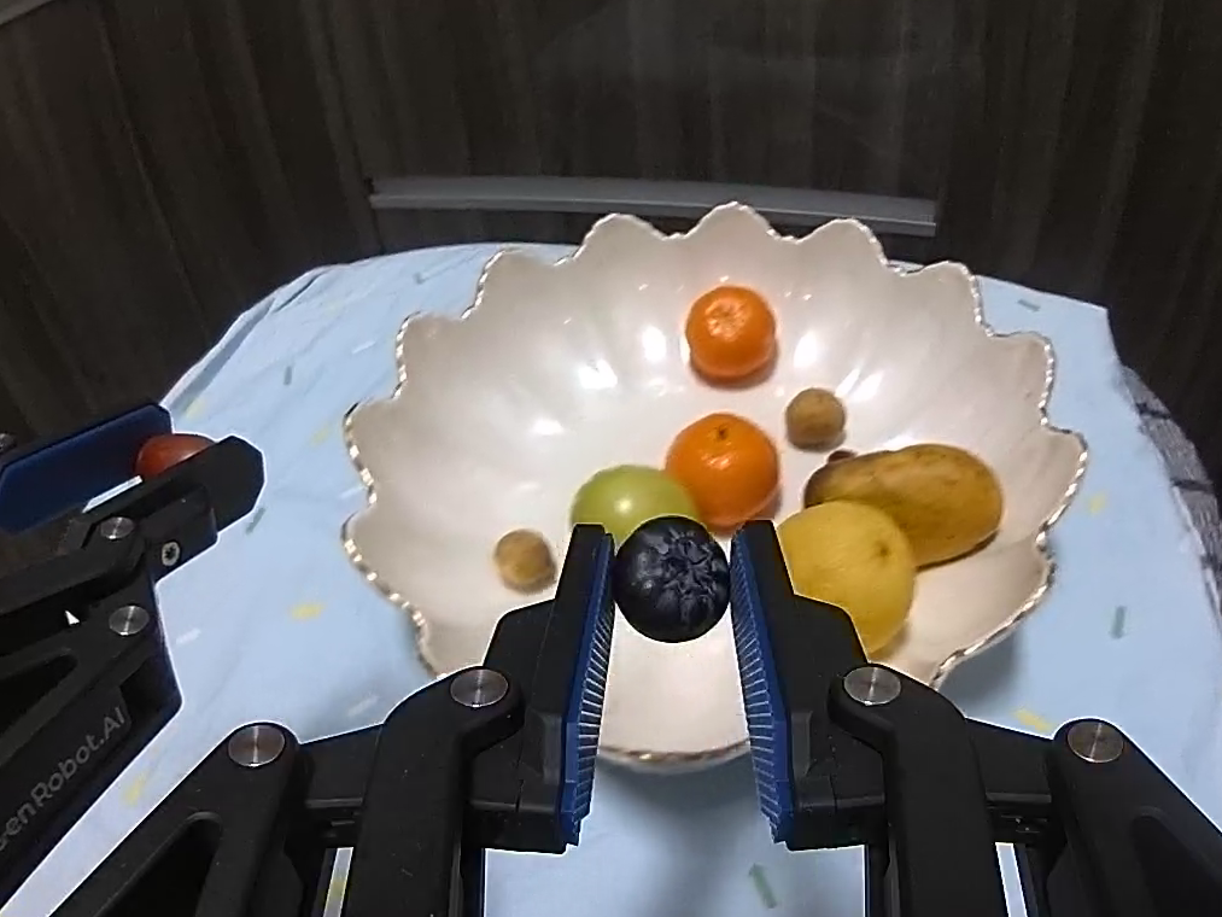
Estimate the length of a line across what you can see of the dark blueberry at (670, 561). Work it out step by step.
Real size ≈ 2.2 cm
Edge pixels: (670, 515), (670, 643)
Size in pixels = 643 − 515 = 128 px
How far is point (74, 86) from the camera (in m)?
0.65
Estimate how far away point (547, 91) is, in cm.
64.7
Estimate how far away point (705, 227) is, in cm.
38.6
